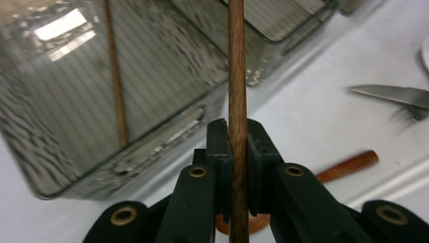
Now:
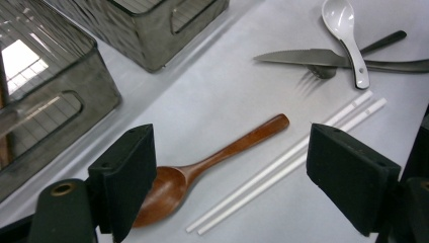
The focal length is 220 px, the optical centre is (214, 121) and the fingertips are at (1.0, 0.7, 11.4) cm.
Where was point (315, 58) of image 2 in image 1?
[410, 97]
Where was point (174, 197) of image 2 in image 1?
[265, 221]
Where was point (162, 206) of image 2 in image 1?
[257, 224]
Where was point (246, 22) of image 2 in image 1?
[340, 48]
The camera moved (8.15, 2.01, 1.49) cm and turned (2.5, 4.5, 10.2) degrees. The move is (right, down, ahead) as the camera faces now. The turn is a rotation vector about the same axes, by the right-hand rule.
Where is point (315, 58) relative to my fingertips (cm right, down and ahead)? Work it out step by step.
In image 1: (410, 97)
Lens distortion: small
Corrected for the turn = (410, 97) rotated by (-2.5, -4.5, -10.2) degrees = (374, 77)
Parallax in x = 374 - 315 = 59 px
Pixels from centre = 374 - 214 = 160 px
Depth = (focal length · move right - pixels from centre · move ahead) / parallax = (220 · 8.15 - 160 · 1.49) / 59 = (1793 - 238.4) / 59 = 1554.6 / 59 = 26.3 cm
Right of the camera ≈ 12.1 cm
Down from the camera ≈ -7.7 cm
From the fingertips = (right, down, depth) - fingertips = (12.1, -7.7, 26.3) - (1.0, 0.7, 11.4) = (11.1, -8.4, 14.9) cm
Between the fingers? no
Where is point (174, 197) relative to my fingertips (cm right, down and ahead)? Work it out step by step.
In image 1: (265, 221)
Lens distortion: small
Corrected for the turn = (265, 221) rotated by (-2.5, -4.5, -10.2) degrees = (266, 222)
Parallax in x = 266 - 174 = 92 px
Pixels from centre = 266 - 214 = 52 px
Depth = (focal length · move right - pixels from centre · move ahead) / parallax = (220 · 8.15 - 52 · 1.49) / 92 = (1793 - 77.48) / 92 = 1715.52 / 92 = 18.6 cm
Right of the camera = (x - centre x) · depth / focal length = (174 - 214) · 18.6 / 220 = -3.4 cm
Down from the camera = (y - centre y) · depth / focal length = (197 - 121) · 18.6 / 220 = 6.4 cm
From the fingertips = (right, down, depth) - fingertips = (-3.4, 6.4, 18.6) - (1.0, 0.7, 11.4) = (-4.4, 5.7, 7.2) cm
Between the fingers? no
